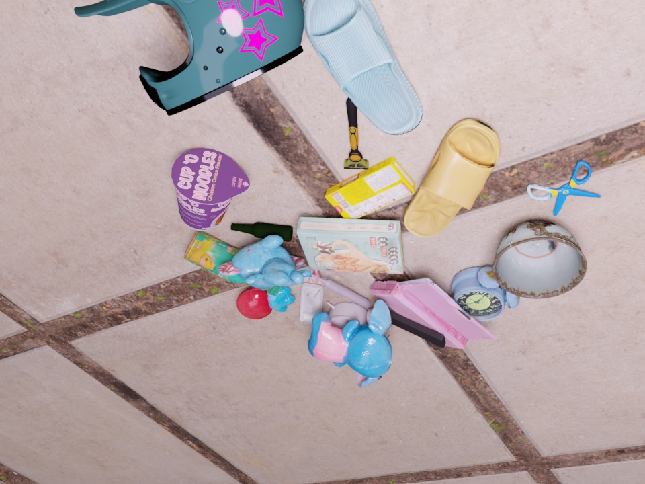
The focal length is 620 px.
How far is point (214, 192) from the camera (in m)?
1.077
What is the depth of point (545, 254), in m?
1.069
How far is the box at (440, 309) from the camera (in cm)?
128.0
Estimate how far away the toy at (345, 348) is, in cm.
131.6
